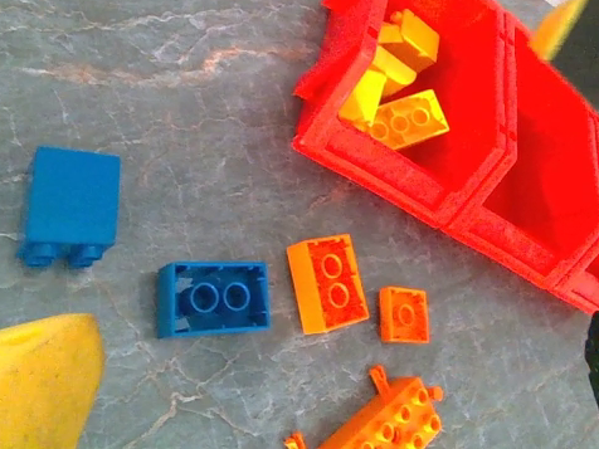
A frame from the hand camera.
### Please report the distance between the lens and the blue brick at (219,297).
23.0 centimeters

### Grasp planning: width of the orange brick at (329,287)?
3.7 centimeters

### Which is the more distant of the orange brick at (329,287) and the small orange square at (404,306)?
the small orange square

